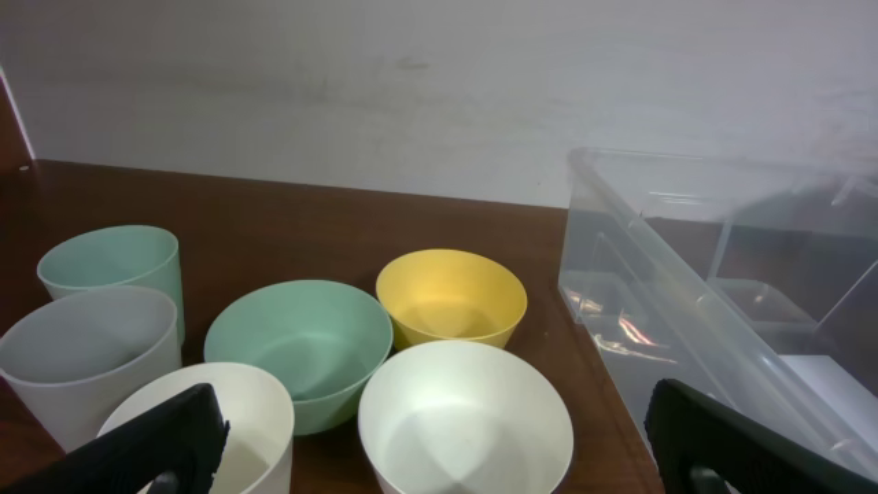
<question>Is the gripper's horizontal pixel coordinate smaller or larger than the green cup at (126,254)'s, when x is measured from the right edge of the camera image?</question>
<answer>Smaller</answer>
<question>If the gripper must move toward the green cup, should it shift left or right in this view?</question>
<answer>Left</answer>
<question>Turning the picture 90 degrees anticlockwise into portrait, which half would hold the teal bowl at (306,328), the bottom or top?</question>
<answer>Bottom</answer>
